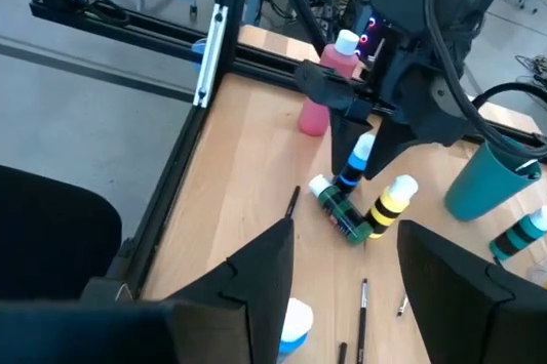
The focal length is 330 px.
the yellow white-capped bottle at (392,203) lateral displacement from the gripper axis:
75 millimeters right
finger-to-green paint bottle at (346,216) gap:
306 millimeters
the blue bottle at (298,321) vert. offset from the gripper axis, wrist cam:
126 millimeters down
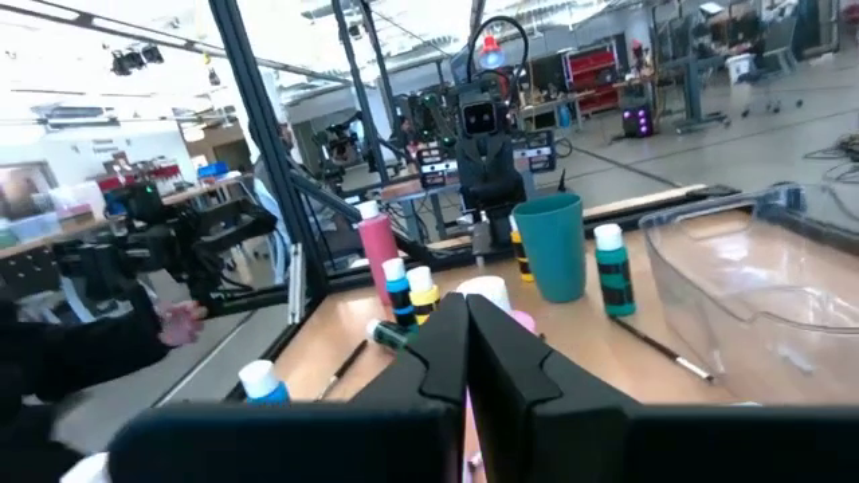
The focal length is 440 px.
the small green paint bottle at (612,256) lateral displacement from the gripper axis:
188 millimeters right
